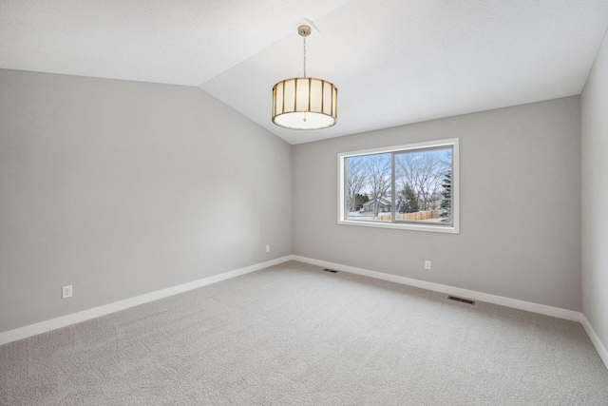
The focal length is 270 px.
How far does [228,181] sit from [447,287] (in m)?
3.39

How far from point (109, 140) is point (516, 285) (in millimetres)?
4788

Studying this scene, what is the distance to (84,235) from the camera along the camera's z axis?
9.05ft

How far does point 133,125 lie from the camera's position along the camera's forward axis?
3100mm

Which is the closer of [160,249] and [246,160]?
[160,249]

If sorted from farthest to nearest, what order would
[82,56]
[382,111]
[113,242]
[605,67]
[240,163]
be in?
[240,163] > [382,111] > [113,242] > [82,56] > [605,67]

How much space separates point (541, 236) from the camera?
2836 mm

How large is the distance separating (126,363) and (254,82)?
3098 millimetres

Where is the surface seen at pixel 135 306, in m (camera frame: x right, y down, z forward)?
(-1.95, 1.20, 3.08)

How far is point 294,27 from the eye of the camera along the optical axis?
2293 mm

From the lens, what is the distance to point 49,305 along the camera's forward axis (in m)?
2.56

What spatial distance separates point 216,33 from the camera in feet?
7.54

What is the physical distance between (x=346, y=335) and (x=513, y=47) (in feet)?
9.28

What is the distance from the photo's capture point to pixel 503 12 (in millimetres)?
1896

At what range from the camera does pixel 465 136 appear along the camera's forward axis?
329 centimetres

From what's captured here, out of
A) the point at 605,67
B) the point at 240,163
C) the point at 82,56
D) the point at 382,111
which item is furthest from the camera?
the point at 240,163

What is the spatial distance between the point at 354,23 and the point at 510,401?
2.90 metres

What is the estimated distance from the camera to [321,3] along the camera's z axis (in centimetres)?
200

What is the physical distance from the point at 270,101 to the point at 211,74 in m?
0.83

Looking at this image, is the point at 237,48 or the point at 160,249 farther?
the point at 160,249

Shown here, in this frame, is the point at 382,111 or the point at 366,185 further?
the point at 366,185

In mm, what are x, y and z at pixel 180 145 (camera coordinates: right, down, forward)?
(-1628, -748, 3502)

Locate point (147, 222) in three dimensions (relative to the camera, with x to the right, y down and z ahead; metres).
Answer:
(-1.88, 0.24, 3.22)
